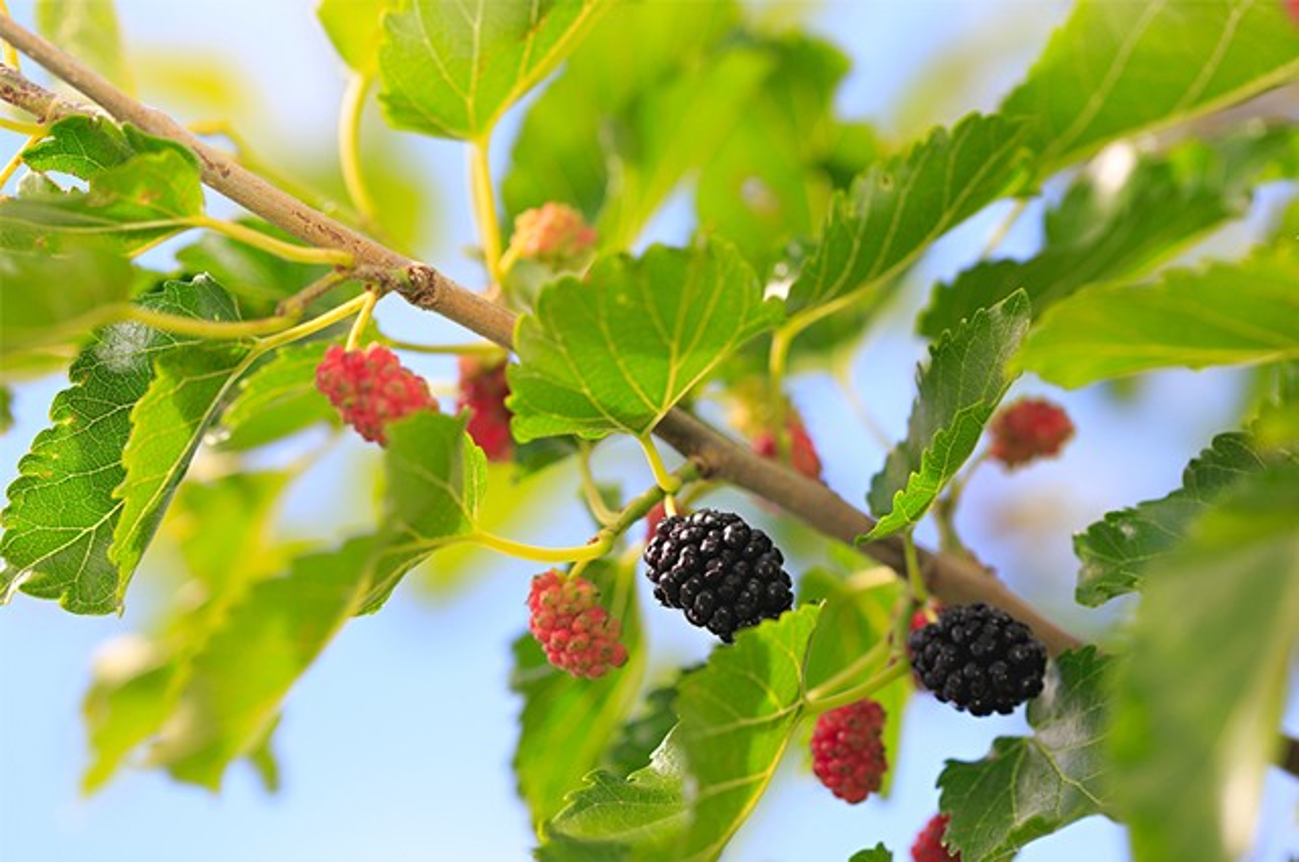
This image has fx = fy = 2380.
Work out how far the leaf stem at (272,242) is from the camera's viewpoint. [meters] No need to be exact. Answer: That's 0.32 m.
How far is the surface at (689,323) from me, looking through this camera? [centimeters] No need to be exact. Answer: It's about 33 cm away.
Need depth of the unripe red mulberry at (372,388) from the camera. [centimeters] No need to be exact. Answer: The camera is 33 cm from the unripe red mulberry at (372,388).
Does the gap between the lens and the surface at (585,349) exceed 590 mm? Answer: No.
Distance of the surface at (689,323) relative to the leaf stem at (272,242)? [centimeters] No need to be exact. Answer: The distance is about 6 cm.
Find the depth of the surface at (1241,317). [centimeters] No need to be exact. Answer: Depth: 32 cm.
